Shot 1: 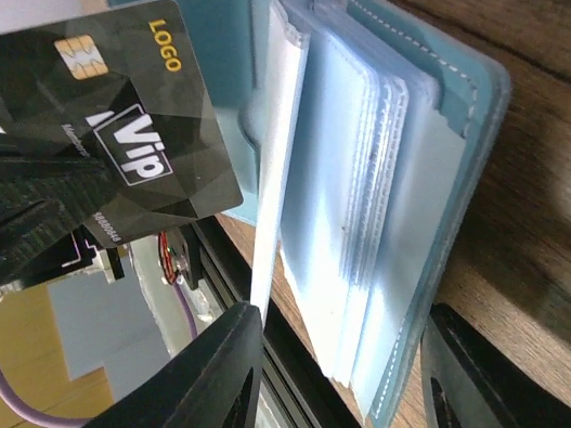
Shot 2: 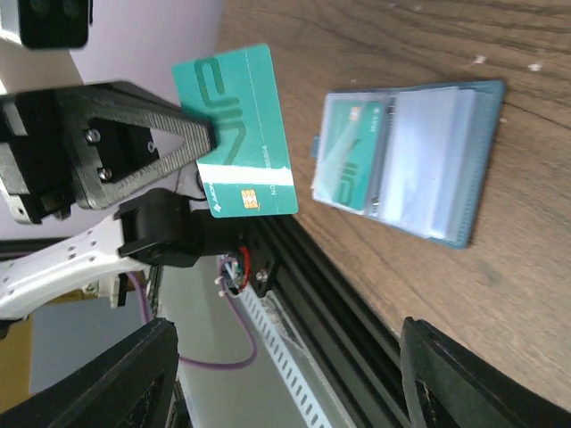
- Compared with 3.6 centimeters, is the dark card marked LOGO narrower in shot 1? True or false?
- True.
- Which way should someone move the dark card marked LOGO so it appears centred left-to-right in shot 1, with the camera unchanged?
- Right.
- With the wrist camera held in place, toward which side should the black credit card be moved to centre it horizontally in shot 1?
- Right.
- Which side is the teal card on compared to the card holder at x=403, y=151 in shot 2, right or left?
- Left.
